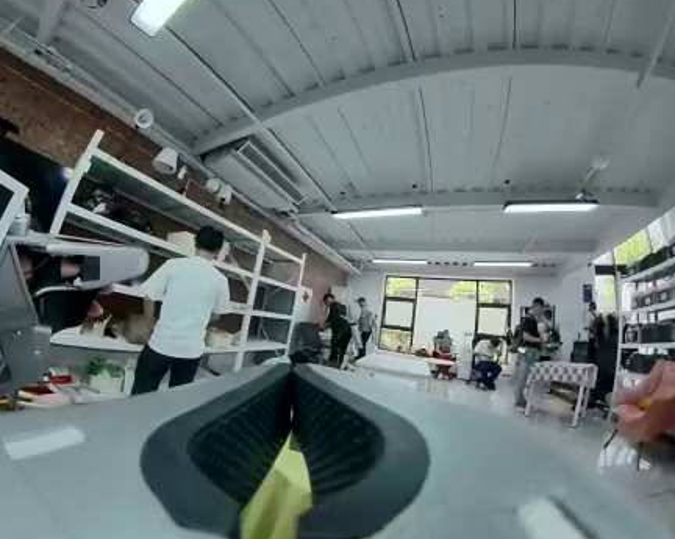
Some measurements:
### how far away is pixel (272, 89) from the camera in this shot
Give it in m. Tell me briefly.
Somewhere near 1.62 m.

### Which is the more faraway one, pixel (182, 47) or pixel (146, 141)? Answer in a sentence.
I'd go with pixel (146, 141).

### What is the Euclidean distance between pixel (272, 89) and pixel (288, 116)? Give it in m. Answer in a sentence.
It comes to 0.29 m.

